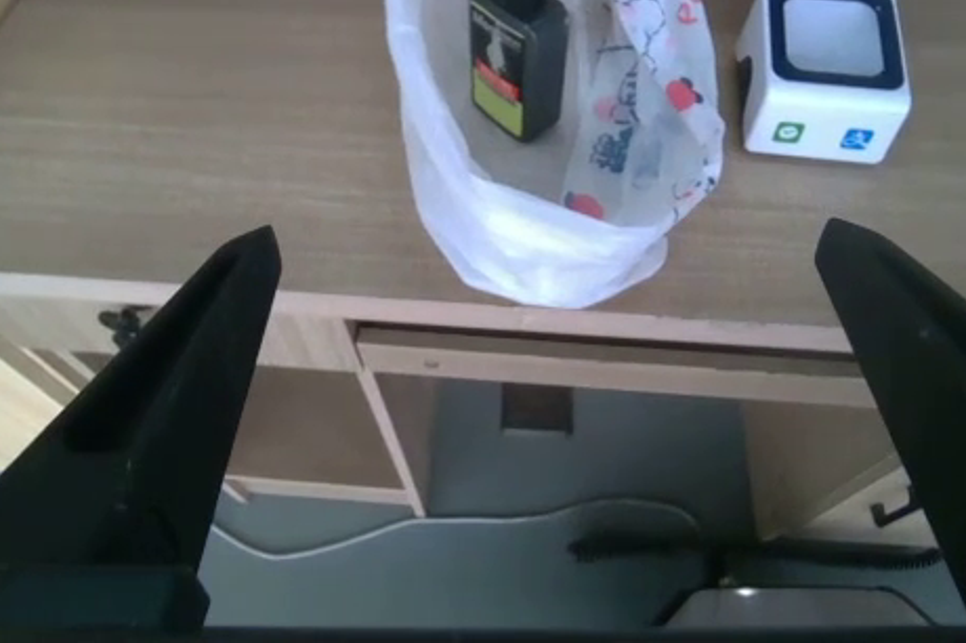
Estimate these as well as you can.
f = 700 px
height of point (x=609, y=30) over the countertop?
1.7cm

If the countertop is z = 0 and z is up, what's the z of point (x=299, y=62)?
0.0cm

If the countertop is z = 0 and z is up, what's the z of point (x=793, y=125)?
3.1cm

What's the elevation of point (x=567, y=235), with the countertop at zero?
8.1cm

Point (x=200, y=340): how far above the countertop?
28.3cm

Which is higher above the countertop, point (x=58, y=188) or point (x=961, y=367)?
Point (x=961, y=367)

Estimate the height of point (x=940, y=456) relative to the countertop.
27.6cm

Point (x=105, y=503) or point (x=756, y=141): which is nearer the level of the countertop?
Point (x=756, y=141)

